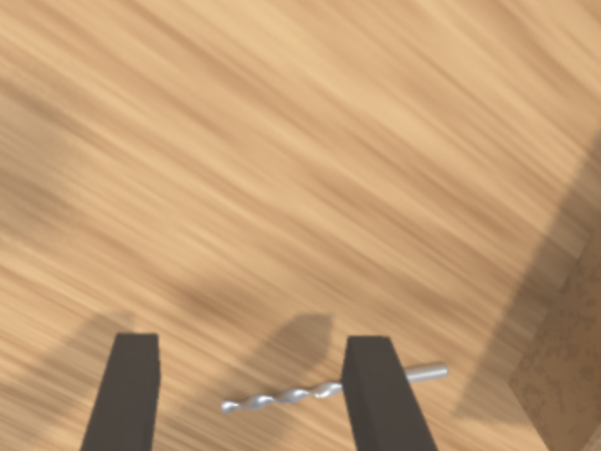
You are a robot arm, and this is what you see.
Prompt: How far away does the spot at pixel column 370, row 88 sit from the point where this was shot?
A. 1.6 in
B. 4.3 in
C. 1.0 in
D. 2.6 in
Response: B

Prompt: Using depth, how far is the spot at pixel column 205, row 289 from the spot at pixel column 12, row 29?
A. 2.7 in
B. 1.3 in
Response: A

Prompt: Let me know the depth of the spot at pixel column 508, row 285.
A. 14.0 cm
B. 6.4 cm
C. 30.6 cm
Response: A

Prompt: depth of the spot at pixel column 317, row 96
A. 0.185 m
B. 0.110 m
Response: B

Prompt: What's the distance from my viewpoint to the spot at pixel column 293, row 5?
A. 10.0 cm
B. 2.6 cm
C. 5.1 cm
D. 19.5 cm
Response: A

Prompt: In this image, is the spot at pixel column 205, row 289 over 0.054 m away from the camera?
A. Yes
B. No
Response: A

